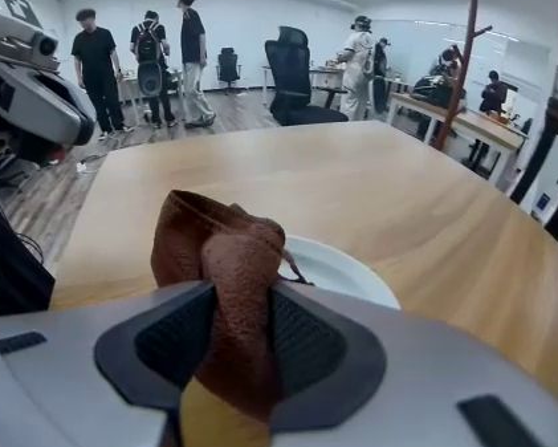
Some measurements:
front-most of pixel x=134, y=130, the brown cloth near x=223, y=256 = the brown cloth near x=223, y=256
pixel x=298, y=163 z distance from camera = 34 cm
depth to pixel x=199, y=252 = 12 cm
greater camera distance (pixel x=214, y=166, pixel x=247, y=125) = pixel x=247, y=125
